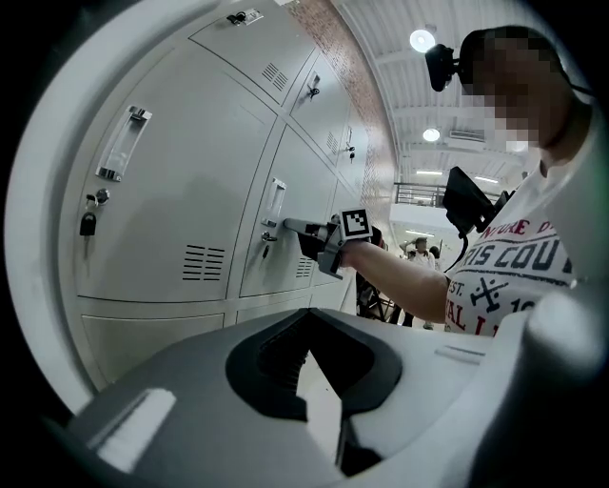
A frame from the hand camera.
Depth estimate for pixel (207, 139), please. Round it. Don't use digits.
seven inches
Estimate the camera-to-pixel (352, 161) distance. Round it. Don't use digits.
twenty-four inches
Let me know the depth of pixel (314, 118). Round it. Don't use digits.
fourteen inches
